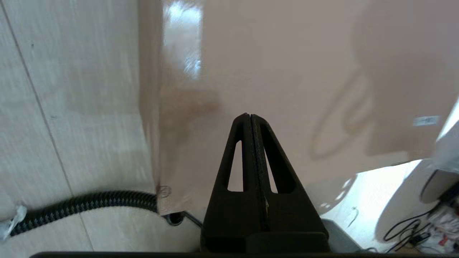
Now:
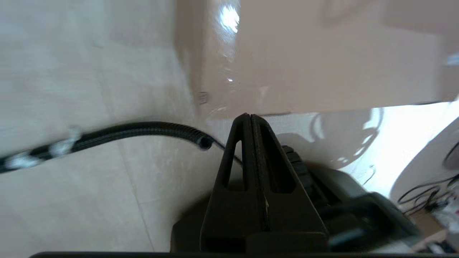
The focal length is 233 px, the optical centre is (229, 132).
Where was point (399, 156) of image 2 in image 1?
[379, 196]
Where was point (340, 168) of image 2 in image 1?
[324, 214]
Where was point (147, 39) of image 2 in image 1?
[109, 105]
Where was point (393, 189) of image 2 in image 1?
[377, 227]
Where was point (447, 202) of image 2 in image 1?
[429, 234]
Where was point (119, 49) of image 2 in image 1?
[77, 118]
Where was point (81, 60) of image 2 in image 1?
[32, 133]
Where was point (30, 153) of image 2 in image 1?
out of view
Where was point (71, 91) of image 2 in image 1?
[19, 166]
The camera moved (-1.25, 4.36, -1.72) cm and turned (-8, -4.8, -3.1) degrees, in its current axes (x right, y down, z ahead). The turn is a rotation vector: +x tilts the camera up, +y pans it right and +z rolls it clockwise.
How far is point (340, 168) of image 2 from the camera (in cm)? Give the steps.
Same point in image 1: (324, 214)
Lens distortion: small
Without the rotation = (324, 214) rotated by (8, 4.8, 3.1) degrees = (339, 187)
Shift in y = 187 - 168 = 19 px
Pixels from centre = 187 - 132 = 55 px
Depth = (focal length * move down - pixels from centre * move ahead) / shift = (233 * 4.36 - 55 * (-1.72)) / 19 = (1015.88 - (-94.6)) / 19 = 1110.48 / 19 = 58.4 cm
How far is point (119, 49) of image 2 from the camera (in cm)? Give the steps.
Same point in image 1: (77, 118)
Lens distortion: small
Without the rotation = (77, 118) rotated by (8, 4.8, 3.1) degrees = (103, 79)
Shift in y = 79 - 49 = 30 px
Pixels from centre = 79 - 132 = -53 px
Depth = (focal length * move down - pixels from centre * move ahead) / shift = (233 * 4.36 - (-53) * (-1.72)) / 30 = (1015.88 - 91.16) / 30 = 924.72 / 30 = 30.8 cm
